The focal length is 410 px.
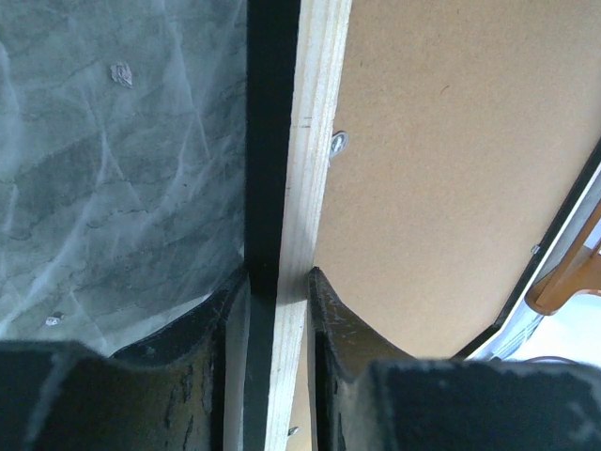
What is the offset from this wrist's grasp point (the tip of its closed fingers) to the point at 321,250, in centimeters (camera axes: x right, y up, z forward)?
(1.6, 0.8, 1.5)

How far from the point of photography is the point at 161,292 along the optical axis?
0.426 feet

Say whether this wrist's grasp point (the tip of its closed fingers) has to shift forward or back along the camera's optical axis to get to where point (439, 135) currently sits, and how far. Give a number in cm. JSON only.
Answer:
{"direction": "forward", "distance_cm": 2.2}

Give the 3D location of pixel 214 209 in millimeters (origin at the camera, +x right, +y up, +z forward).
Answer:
(-26, 5, 125)

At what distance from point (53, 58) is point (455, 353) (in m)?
0.45

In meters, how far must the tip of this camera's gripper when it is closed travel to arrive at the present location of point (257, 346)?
0.04

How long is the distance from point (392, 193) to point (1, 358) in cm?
15.7

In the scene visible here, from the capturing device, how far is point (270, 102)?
0.11m

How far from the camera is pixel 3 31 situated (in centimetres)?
7.1

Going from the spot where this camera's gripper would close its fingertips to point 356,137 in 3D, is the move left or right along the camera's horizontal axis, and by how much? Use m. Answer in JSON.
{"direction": "right", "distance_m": 0.027}

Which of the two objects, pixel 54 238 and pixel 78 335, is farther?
pixel 78 335

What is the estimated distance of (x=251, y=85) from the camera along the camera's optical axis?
10.8cm

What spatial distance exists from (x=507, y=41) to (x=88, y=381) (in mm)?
187

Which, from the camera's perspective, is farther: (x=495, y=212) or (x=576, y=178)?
(x=576, y=178)

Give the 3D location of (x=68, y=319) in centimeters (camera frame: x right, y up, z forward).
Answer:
(-6.6, -2.7, 11.3)

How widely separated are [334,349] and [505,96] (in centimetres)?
16.6

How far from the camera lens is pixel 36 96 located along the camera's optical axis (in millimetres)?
80

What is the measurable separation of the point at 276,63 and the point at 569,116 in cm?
23.6

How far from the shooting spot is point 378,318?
9.54 inches

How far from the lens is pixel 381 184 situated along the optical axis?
165 mm

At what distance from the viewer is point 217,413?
8.4 centimetres

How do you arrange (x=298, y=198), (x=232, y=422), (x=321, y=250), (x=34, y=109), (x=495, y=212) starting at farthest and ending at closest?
(x=495, y=212) > (x=321, y=250) > (x=298, y=198) > (x=232, y=422) > (x=34, y=109)

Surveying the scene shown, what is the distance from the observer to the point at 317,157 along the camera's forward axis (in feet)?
0.40

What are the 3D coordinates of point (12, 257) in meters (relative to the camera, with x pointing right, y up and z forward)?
(-0.068, -0.008, 0.094)

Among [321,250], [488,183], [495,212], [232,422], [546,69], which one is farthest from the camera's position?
[495,212]

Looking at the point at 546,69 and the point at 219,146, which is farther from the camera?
the point at 546,69

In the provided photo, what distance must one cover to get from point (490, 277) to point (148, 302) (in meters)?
0.31
